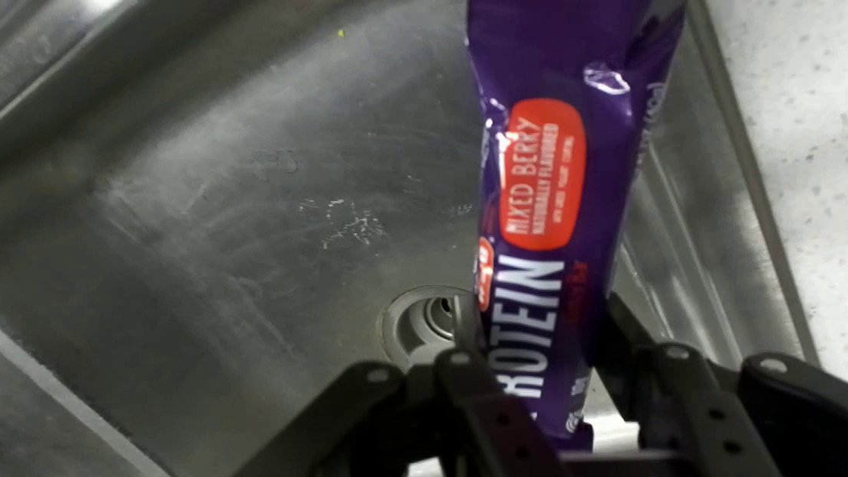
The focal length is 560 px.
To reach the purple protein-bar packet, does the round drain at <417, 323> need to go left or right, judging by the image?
right
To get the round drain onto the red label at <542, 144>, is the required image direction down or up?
up
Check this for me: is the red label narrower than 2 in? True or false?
true
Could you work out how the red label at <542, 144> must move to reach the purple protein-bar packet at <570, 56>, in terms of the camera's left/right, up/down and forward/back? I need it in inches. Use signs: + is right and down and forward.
[+0.2, -0.6, -0.3]
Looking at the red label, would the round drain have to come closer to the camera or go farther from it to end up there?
closer
